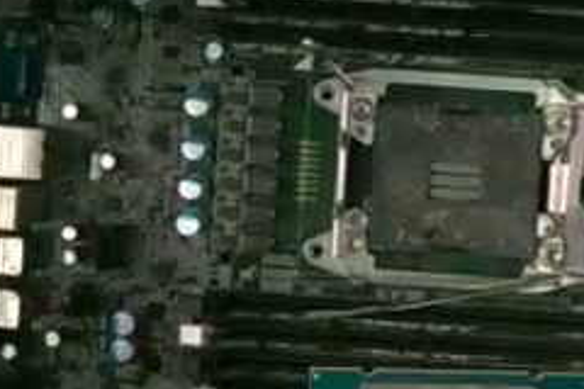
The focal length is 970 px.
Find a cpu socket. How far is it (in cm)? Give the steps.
Pixel: (465, 168)
Edges: (337, 172), (579, 189)
Span in the image = √((579 − 337)² + (189 − 172)²) = 243 px
Physical span ≈ 8.5 cm
Distance from the camera = focal length × physical span ÷ span in the image = 970 × 8.5 ÷ 243 = 33.9 cm
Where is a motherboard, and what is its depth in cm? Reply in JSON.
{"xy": [351, 144], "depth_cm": 34.2}
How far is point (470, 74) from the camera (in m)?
0.34
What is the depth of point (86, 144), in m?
0.34
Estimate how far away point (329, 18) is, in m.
0.34
